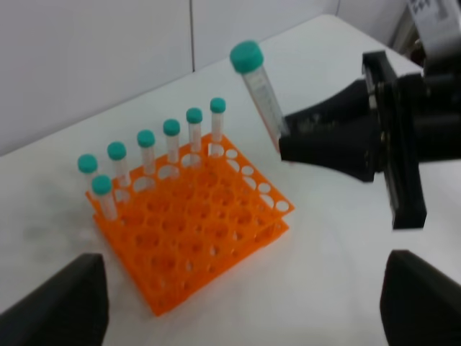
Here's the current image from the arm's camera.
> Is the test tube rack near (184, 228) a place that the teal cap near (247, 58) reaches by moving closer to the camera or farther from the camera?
farther
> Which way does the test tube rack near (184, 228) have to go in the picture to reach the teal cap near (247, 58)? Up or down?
up
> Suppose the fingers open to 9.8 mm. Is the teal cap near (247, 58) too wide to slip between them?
yes
